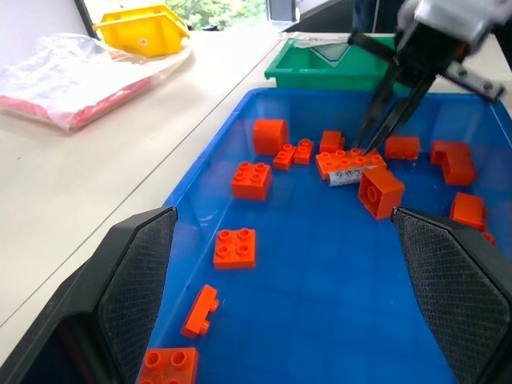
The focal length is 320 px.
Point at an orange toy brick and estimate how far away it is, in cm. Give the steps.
Pixel: (196, 324)
Edge pixels: (190, 337), (214, 289)
Span in the image = √((214 − 190)² + (337 − 289)²) = 54 px
Real span ≈ 3.3 cm
Distance from the camera = focal length × real span / span in the image = 320 × 3.3 / 54 = 19.6 cm
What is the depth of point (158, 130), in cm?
43.2
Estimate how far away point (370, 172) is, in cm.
25.8
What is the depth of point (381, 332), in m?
0.191
